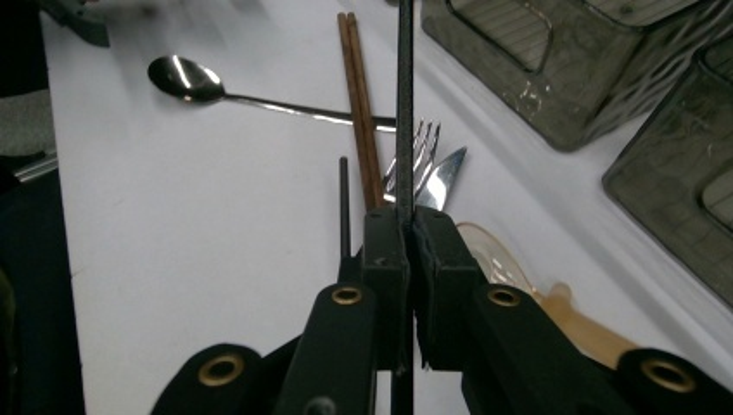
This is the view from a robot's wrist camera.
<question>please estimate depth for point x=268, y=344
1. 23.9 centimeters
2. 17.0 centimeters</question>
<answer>2</answer>
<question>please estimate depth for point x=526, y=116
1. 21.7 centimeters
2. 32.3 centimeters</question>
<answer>1</answer>
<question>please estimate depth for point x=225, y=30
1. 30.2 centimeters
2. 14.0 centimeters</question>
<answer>1</answer>
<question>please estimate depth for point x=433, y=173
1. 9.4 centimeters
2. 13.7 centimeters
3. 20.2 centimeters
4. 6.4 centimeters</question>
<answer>3</answer>
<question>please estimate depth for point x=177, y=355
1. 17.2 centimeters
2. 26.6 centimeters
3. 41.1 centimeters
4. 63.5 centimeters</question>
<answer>1</answer>
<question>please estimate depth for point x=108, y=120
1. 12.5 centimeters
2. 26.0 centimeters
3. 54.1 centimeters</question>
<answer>2</answer>
